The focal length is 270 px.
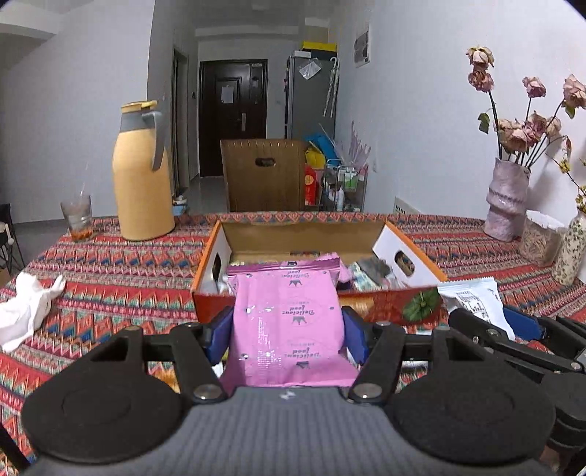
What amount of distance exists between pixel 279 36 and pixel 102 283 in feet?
15.932

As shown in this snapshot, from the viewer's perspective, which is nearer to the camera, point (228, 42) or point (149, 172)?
point (149, 172)

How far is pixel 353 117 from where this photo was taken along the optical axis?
7.613ft

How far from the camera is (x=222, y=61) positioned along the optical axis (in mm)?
3809

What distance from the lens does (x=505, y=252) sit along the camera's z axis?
1.875 feet

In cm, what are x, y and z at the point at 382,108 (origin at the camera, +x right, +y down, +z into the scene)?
(66.9, -98.0, 171.2)

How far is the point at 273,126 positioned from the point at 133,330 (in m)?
4.851

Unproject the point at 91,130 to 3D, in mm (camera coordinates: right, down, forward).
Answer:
(-2070, -1203, 2134)

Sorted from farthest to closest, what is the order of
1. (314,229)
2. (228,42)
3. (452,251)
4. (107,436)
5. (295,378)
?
(228,42)
(452,251)
(314,229)
(295,378)
(107,436)

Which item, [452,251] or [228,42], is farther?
[228,42]

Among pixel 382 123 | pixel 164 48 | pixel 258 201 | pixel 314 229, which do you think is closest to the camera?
pixel 314 229

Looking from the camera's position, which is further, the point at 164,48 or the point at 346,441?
the point at 164,48

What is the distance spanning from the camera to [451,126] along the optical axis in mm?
1010

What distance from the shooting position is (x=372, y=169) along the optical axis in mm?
1966

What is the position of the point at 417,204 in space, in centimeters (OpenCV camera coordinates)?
(70.8, -22.0, 138.4)

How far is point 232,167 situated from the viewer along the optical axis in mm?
1141

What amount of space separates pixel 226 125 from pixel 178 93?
3.983 ft

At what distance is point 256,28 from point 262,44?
1.182 feet

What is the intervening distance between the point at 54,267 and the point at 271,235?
1.582 feet

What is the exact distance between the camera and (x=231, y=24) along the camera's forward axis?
128.20 inches

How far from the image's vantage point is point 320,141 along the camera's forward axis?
8.564 feet

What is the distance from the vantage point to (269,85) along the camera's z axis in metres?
4.113

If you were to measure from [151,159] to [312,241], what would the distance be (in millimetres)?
377
